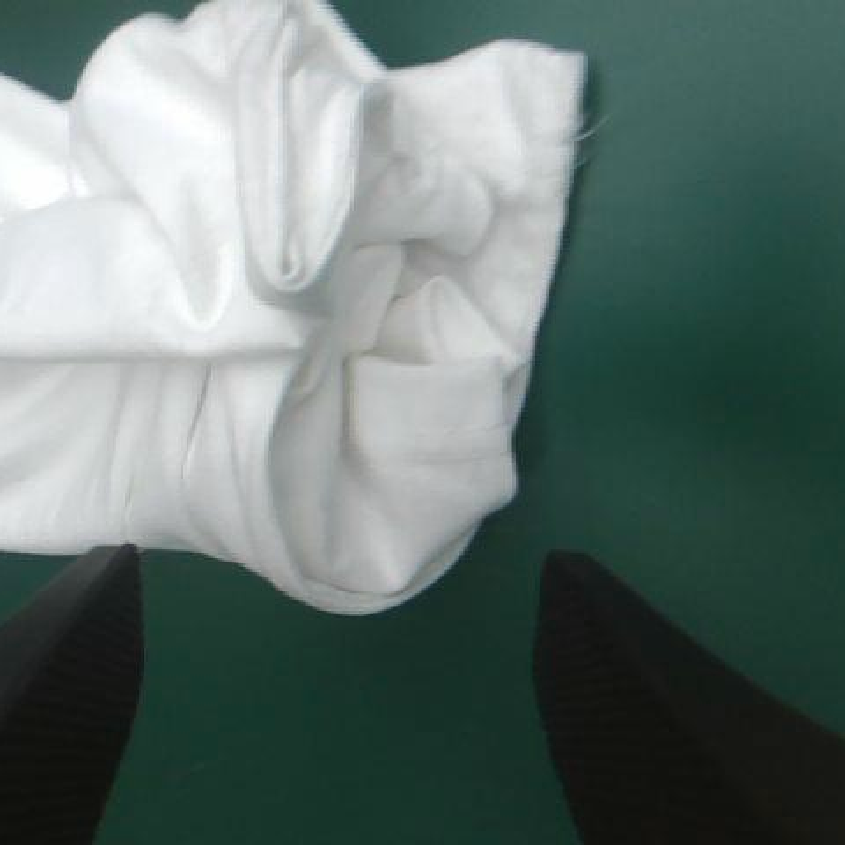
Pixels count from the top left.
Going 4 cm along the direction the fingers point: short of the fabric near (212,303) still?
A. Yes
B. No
A
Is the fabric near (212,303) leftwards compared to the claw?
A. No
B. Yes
B
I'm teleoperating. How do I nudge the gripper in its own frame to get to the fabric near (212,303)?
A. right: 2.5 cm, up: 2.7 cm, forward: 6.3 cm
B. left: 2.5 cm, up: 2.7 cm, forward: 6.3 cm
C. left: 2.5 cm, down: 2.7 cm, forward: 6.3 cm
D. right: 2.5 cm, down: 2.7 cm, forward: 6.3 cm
B
